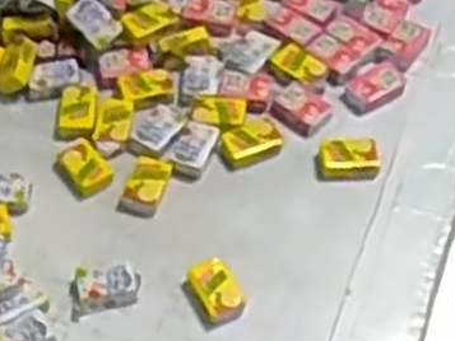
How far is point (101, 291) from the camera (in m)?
0.427
